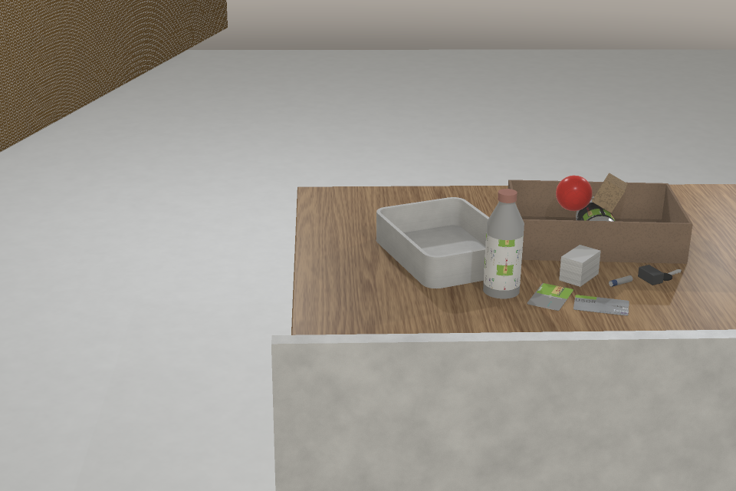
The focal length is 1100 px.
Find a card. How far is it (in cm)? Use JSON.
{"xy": [601, 304], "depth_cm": 177.4}
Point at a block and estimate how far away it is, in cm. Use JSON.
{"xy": [651, 275], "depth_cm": 184.0}
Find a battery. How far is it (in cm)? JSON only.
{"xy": [620, 281], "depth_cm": 183.9}
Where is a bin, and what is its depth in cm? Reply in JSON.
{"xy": [436, 238], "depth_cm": 200.9}
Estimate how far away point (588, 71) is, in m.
5.95
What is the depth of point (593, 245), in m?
1.92
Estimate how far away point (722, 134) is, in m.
4.96
